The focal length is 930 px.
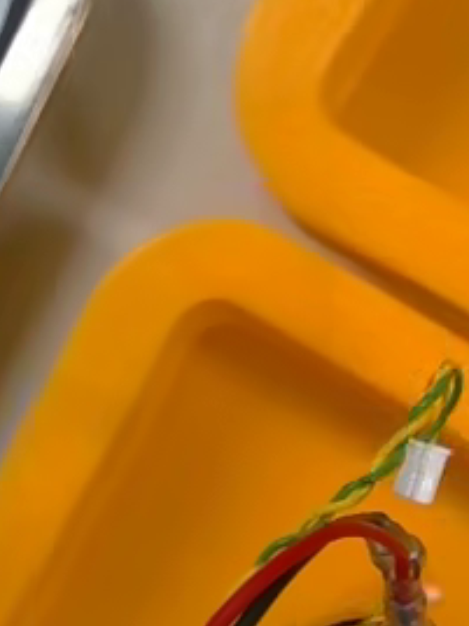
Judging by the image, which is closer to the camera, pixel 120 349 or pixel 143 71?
pixel 120 349

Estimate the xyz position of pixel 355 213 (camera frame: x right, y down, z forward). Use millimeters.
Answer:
(21, -17, 174)

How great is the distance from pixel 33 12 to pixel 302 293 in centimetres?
8.9

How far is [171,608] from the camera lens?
0.237m

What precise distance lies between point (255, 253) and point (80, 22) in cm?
7.1

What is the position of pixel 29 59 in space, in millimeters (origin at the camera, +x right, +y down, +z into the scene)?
(-45, -54, 206)

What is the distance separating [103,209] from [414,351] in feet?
0.330

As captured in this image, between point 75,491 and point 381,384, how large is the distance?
6.0cm

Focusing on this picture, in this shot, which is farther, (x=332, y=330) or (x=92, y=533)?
(x=92, y=533)

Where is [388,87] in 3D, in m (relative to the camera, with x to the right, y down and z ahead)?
(0.036, -0.052, 0.237)

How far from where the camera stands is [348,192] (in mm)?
174

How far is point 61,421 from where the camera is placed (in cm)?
17.2

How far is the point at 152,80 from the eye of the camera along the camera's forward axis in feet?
0.790

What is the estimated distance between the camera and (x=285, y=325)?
172 millimetres

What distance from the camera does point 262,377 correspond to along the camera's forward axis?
23.8 centimetres

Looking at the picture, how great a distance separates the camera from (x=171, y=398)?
23.7 centimetres

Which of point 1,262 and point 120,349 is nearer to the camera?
point 120,349

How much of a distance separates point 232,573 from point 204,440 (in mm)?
36

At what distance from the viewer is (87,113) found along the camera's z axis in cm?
24.1

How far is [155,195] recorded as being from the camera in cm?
24.1
